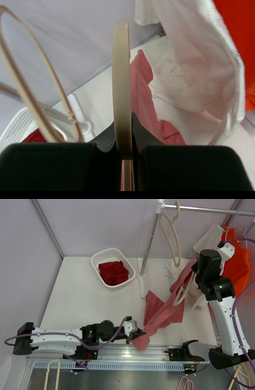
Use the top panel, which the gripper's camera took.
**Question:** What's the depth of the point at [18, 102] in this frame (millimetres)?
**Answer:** 648 mm

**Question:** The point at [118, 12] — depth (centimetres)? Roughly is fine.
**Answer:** 55 cm

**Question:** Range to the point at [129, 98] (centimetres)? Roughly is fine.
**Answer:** 7 cm

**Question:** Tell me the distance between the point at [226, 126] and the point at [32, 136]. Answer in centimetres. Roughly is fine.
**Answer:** 64 cm

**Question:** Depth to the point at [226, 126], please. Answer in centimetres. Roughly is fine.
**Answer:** 22 cm

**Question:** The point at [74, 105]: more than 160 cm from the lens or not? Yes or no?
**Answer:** no

